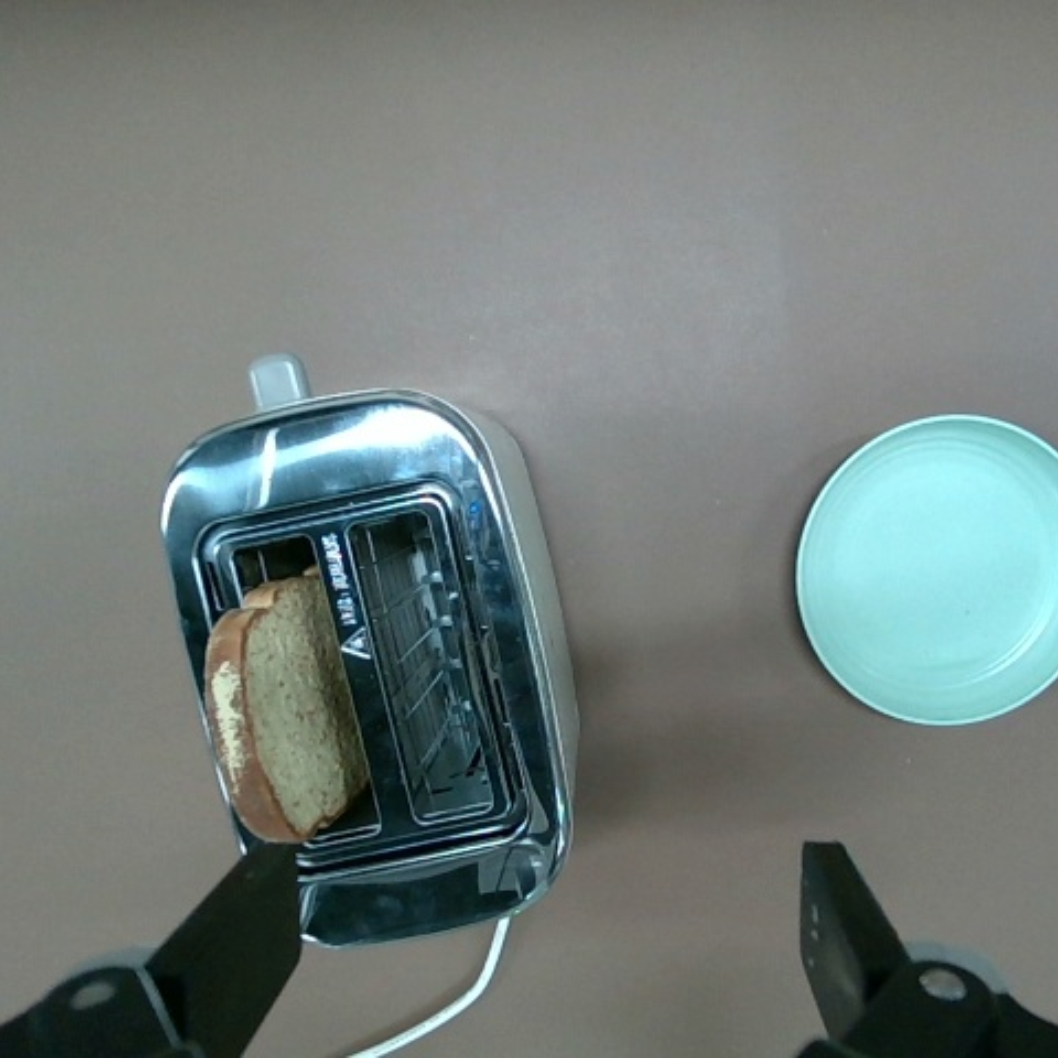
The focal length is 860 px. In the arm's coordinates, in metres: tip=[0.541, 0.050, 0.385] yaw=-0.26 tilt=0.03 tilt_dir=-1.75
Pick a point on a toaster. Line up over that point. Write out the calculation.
Toaster: at (523, 664)
Spot straight below the gripper: (589, 560)
Error right in the image ≈ -0.027 m
Error up in the image ≈ -0.020 m
Image right, in the arm's axes = (cos(yaw), sin(yaw)) = (cos(-0.26), sin(-0.26)) = (0.966, -0.257)
Image up, in the arm's axes = (-sin(yaw), cos(yaw)) = (0.257, 0.966)
Move = error right × image right + error up × image up = -0.027 × (0.966, -0.257) + (-0.020) × (0.257, 0.966) = (-0.031, -0.012) m
Target = tip + move = (0.541, 0.050) + (-0.031, -0.012) = (0.510, 0.038) m
Length of the move = √((-0.031)² + (-0.012)²) = 0.033 m
Lined up already (within 0.02 m)? 0.033 ≥ 0.02, so no
